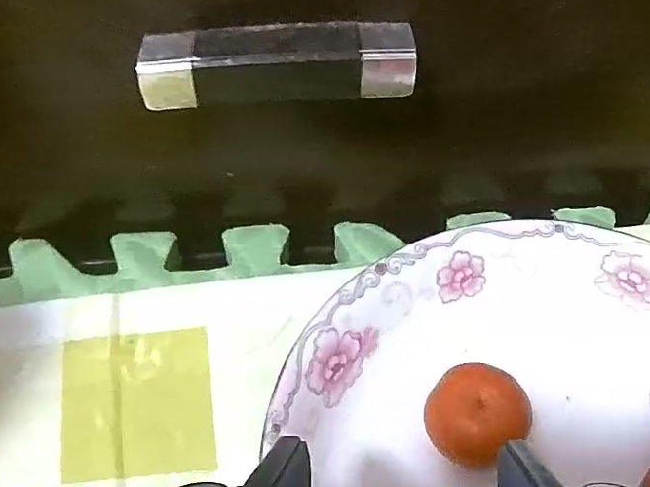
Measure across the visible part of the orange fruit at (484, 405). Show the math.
Actual size ≈ 3.1 cm
Endpoints: (435, 445), (514, 381)
Size in pixels = √((514 − 435)² + (445 − 381)²) = 102 px
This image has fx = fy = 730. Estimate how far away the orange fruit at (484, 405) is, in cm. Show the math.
Depth = focal length × actual size / size in pixels = 730 × 3.1 / 102 = 22.2 cm
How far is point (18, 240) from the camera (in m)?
0.275
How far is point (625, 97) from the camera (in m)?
0.270
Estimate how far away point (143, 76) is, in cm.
21.2
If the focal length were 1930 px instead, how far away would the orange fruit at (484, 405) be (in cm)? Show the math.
Depth = focal length × actual size / size in pixels = 1930 × 3.1 / 102 = 58.7 cm
